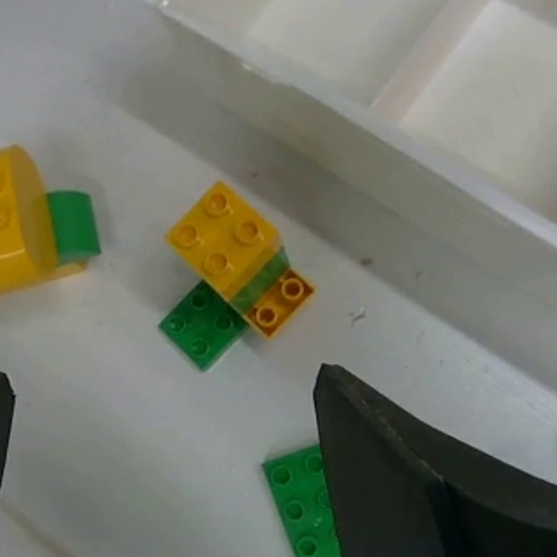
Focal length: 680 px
In the camera image, which side of the green brick seen at (x=294, y=478), left or right, is the one nearer the gripper?
Answer: Left
Suppose the photo is turned upside down. Does the green brick seen at (x=294, y=478) end up nearer the bottom than the yellow brick seen at (x=222, y=238)?
Answer: No
To look directly at the white tray seen at (x=513, y=42), should a person sharing the camera's viewpoint turn right or left?
Answer: Right
